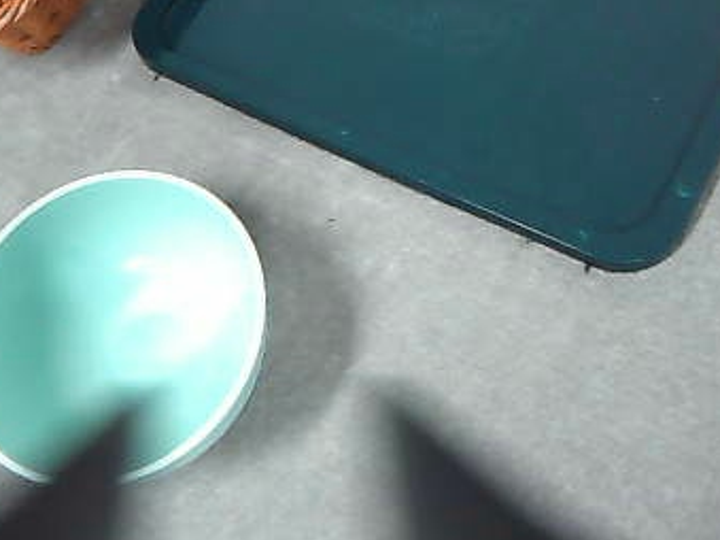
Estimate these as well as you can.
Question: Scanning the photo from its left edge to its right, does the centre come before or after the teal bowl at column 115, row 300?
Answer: after

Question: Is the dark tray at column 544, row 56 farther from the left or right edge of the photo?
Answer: left

